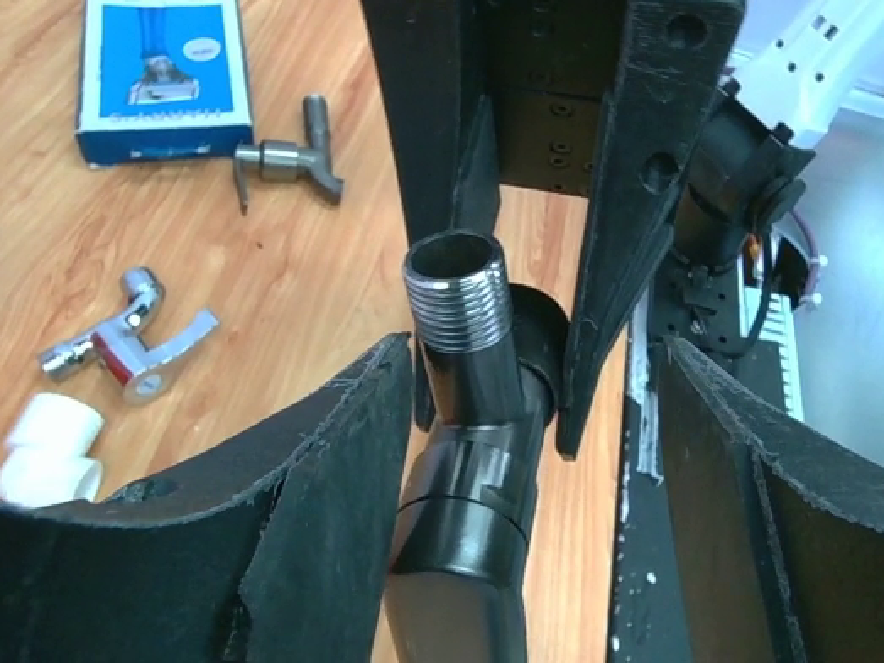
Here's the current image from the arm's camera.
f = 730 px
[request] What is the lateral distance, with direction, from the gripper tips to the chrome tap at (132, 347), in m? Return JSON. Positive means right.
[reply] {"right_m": -0.237}
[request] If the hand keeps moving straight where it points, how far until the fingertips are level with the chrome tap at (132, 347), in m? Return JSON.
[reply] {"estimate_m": 0.147}
